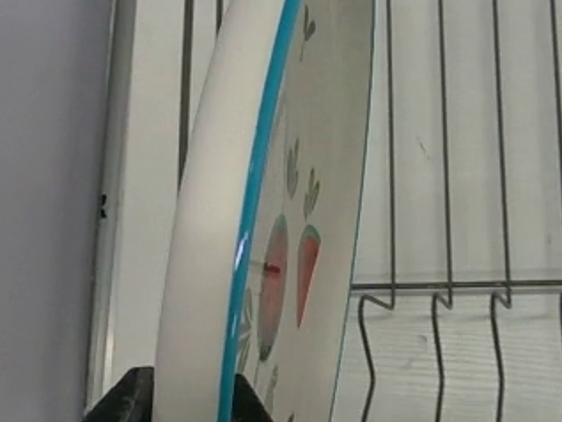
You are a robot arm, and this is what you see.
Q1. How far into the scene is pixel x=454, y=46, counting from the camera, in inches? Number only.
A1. 17.7

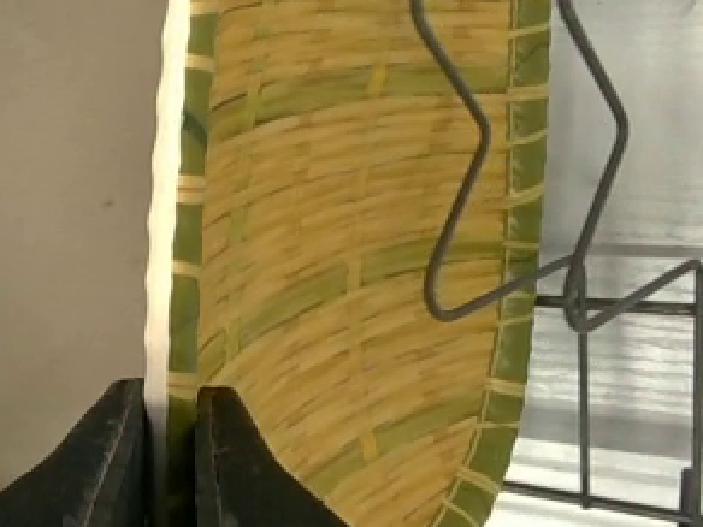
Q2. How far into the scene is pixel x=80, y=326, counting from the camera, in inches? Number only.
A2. 7.7

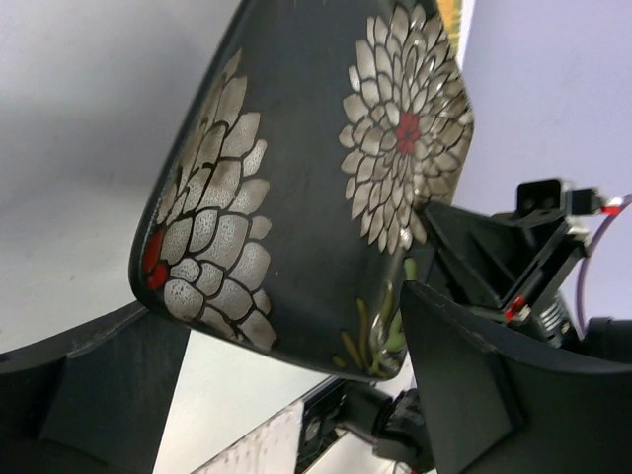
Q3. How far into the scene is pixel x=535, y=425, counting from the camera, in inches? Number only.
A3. 2.4

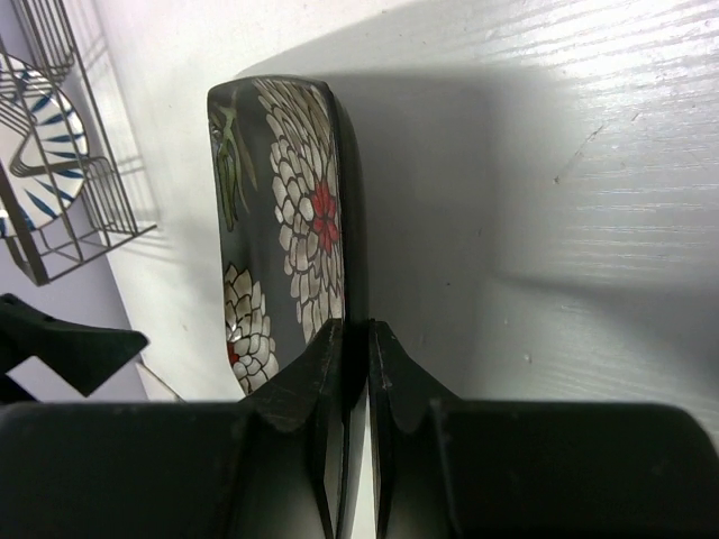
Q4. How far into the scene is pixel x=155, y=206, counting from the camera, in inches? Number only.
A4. 17.1

